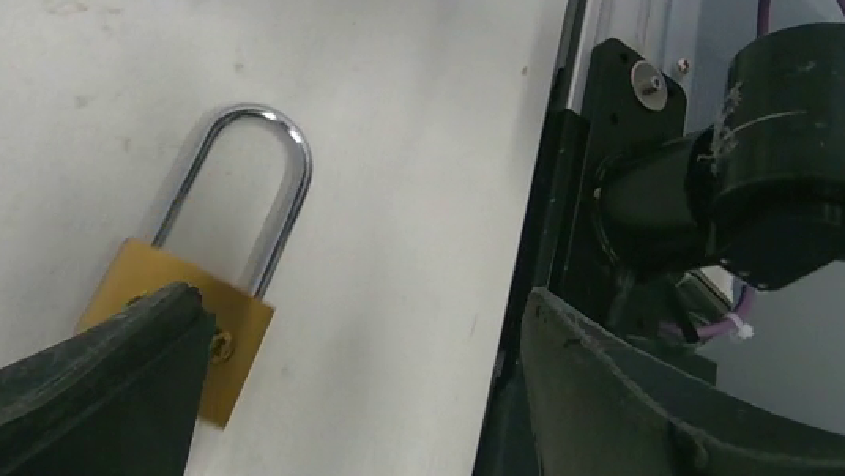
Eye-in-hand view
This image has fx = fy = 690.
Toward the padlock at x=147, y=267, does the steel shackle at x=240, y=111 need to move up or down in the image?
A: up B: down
B
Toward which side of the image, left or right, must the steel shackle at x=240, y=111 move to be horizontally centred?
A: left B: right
B
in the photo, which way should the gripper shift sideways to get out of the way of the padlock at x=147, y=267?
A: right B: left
A
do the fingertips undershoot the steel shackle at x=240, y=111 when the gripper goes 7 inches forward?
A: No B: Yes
A
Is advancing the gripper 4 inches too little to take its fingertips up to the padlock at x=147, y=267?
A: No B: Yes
A
